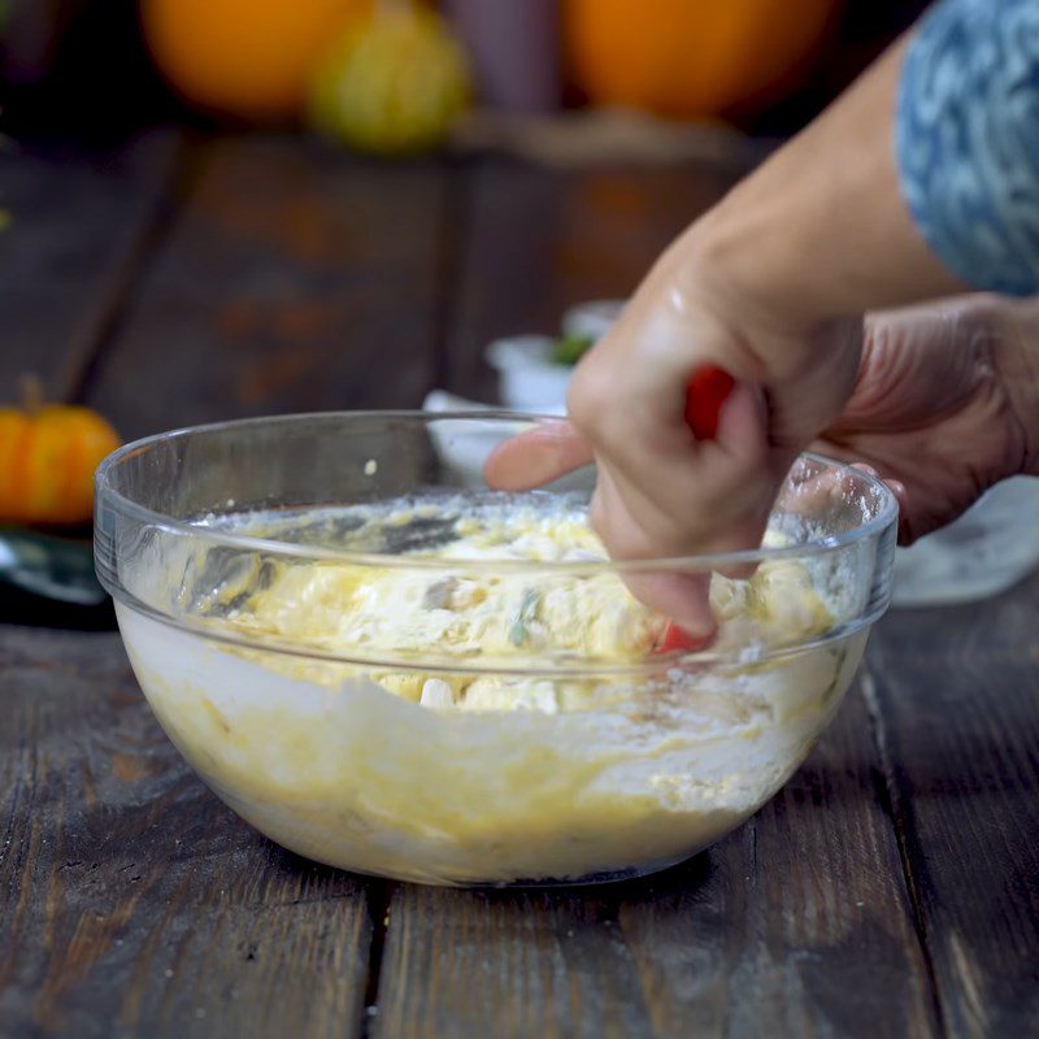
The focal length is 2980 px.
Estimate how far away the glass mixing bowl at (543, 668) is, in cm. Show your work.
Endpoints: (100, 583), (891, 583)
Physical span ≈ 22.7 cm
Span in pixels = 891 - 100 = 791 px
Depth = focal length * physical span / span in pixels = 2980 * 22.7 / 791 = 85.5 cm
